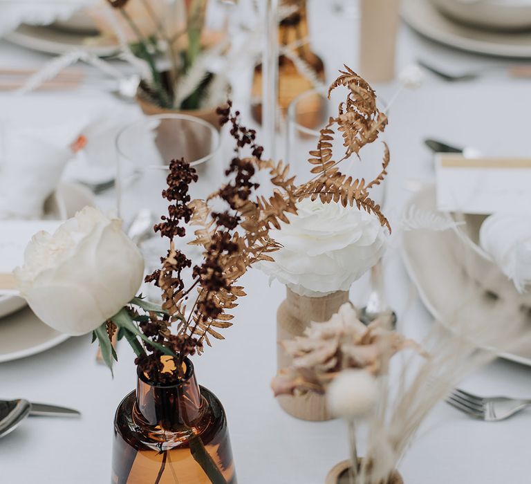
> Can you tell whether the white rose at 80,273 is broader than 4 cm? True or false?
True
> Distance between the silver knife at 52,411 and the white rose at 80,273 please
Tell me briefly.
~23.9 cm
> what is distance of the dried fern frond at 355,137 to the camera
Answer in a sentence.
It's roughly 74.3 cm from the lens.
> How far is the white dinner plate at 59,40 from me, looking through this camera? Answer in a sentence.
It's roughly 140.4 cm from the lens.
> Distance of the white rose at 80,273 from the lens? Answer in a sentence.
The depth is 68.8 cm.
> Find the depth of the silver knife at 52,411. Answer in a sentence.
The camera is 89.5 cm from the silver knife at 52,411.
